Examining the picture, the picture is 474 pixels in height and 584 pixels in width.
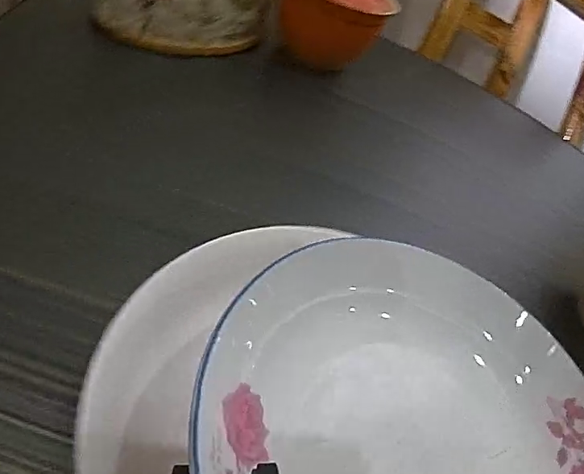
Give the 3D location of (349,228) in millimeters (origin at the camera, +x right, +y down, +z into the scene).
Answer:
(30, -5, 260)

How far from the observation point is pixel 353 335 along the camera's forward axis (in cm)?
16.2

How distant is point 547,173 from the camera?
413 mm

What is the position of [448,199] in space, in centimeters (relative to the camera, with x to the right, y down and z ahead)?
(10.2, -2.7, 31.4)

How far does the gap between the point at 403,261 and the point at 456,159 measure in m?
0.209

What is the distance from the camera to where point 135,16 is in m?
0.296

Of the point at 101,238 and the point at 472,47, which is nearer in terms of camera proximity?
the point at 101,238

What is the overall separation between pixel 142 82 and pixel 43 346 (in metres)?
0.182

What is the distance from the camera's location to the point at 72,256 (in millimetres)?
193

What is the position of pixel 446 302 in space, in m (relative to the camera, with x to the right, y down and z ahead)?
(0.058, 0.022, 0.179)

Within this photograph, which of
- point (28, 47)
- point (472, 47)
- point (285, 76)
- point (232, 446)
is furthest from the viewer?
point (472, 47)

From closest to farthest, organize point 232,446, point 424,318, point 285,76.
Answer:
1. point 232,446
2. point 424,318
3. point 285,76

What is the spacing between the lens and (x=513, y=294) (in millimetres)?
280

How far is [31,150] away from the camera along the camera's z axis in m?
0.223

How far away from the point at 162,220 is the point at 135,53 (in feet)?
0.494

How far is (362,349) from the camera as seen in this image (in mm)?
163

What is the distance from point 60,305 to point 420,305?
5.40 inches

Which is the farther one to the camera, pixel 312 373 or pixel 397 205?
pixel 397 205

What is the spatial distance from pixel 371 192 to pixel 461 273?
0.115 m

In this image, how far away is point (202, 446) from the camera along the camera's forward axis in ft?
0.334

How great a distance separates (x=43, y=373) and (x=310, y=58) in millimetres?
286

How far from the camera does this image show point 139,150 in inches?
9.65

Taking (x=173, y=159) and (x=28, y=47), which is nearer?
(x=173, y=159)
